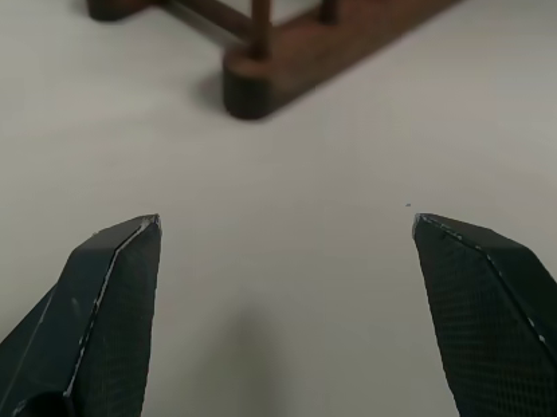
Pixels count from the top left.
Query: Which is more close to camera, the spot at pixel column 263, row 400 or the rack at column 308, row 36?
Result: The spot at pixel column 263, row 400.
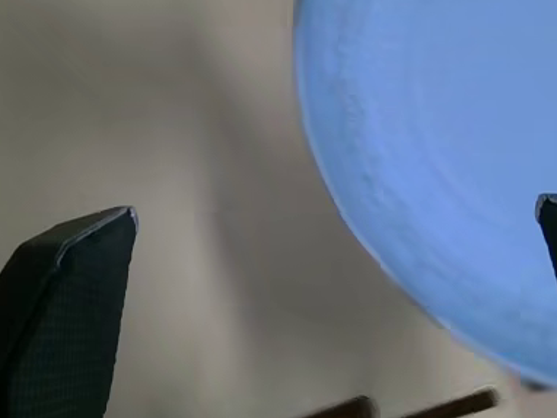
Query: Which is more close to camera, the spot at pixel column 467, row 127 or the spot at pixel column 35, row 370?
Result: The spot at pixel column 35, row 370.
